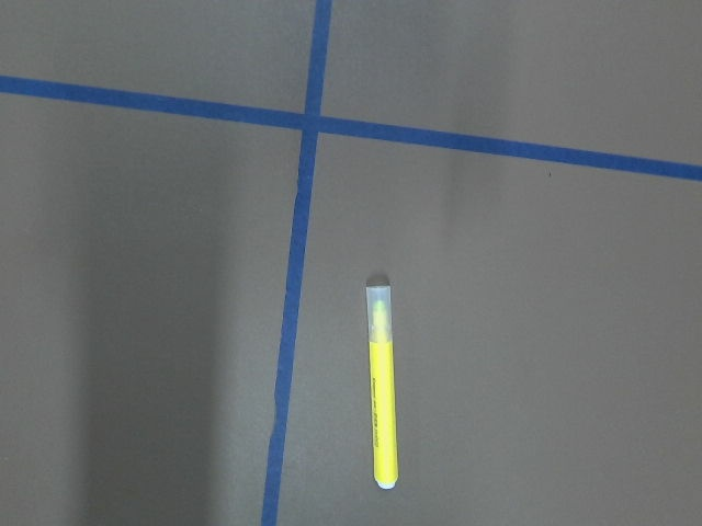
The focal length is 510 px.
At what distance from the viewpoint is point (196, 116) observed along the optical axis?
0.32 m

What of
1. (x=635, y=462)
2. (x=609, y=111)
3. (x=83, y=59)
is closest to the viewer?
(x=83, y=59)

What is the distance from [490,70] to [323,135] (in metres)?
0.12

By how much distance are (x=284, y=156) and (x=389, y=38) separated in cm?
10.0

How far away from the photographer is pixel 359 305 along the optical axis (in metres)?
0.34

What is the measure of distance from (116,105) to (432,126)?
0.20m

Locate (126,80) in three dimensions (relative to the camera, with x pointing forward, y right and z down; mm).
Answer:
(313, -139, -112)

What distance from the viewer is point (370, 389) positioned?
13.40 inches

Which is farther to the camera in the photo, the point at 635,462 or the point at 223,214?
the point at 635,462

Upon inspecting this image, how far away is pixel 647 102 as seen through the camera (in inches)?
13.29

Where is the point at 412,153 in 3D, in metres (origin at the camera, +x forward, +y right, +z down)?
(0.329, 0.040, -0.070)

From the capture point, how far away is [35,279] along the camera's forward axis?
1.045 feet

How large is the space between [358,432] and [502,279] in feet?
0.47

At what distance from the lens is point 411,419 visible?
1.130 feet

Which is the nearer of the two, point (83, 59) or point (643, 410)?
point (83, 59)

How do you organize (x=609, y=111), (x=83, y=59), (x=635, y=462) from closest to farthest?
(x=83, y=59) < (x=609, y=111) < (x=635, y=462)

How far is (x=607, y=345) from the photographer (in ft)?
1.15

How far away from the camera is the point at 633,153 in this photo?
0.34 meters

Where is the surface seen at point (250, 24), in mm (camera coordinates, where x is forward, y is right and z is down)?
(315, -63, -148)

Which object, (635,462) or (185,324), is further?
(635,462)

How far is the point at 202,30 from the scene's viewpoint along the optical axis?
31.4 centimetres

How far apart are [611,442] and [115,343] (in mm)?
345

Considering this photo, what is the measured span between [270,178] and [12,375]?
208 mm
